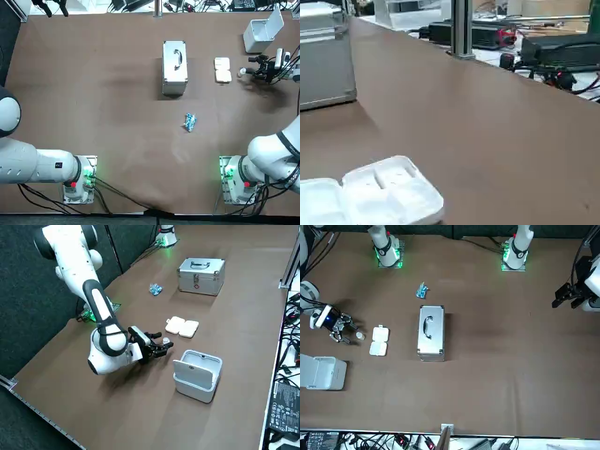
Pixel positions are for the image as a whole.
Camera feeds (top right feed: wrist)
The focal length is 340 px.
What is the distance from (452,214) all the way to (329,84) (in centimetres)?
35.1

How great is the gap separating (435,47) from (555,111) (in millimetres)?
534

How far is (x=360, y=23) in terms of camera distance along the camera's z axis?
154.6cm

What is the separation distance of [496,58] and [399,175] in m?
0.621

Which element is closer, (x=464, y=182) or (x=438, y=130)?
(x=464, y=182)

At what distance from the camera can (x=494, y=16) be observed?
166.4 centimetres

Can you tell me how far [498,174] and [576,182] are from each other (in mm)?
80

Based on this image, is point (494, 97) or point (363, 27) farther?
point (363, 27)

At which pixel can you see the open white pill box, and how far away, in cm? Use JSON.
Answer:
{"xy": [347, 207], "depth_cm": 29.4}

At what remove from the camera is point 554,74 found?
0.690 meters

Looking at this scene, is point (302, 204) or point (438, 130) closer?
point (302, 204)

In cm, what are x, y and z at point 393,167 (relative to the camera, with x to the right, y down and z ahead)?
(-6.0, 5.9, 35.3)

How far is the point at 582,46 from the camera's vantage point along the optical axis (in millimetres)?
751

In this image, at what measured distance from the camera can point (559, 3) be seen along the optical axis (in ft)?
4.500

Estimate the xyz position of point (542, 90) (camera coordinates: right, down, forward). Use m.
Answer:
(0.165, -0.036, 0.634)

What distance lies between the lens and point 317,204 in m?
0.296

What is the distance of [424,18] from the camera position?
65.12 inches

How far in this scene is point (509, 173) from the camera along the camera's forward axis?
0.378 m
